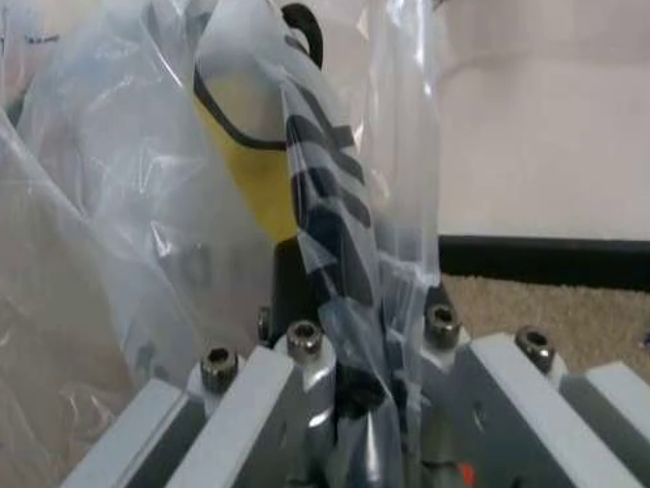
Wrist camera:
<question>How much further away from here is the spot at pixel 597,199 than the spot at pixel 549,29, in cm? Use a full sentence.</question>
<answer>Relative to the spot at pixel 549,29, the spot at pixel 597,199 is further back by 7.9 cm.</answer>
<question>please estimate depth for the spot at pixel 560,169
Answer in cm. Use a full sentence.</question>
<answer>The image puts the spot at pixel 560,169 at a depth of 43.1 cm.</answer>
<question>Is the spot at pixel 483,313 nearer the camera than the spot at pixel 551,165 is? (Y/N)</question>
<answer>N</answer>
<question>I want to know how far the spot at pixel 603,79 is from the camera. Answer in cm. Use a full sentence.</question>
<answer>Seen from the camera, the spot at pixel 603,79 lies at a depth of 37.0 cm.</answer>
